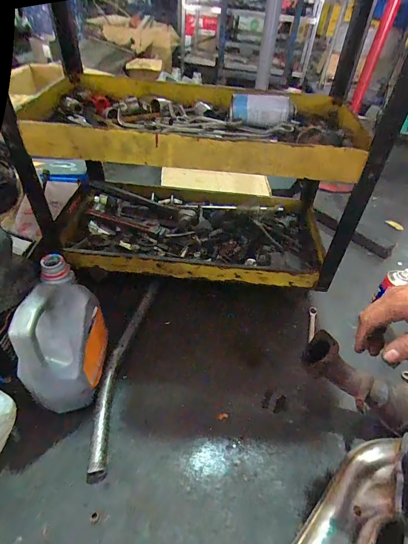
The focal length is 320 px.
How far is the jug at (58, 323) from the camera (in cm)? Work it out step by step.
Endpoints: (45, 255), (78, 410)
Physical span: about 29.3 cm
Apparent span = sqrt((78 - 45)^2 + (410 - 255)^2) = 158 px
Distance from the camera = focal length * physical span / apparent span = 320 * 29.3 / 158 = 59.3 cm
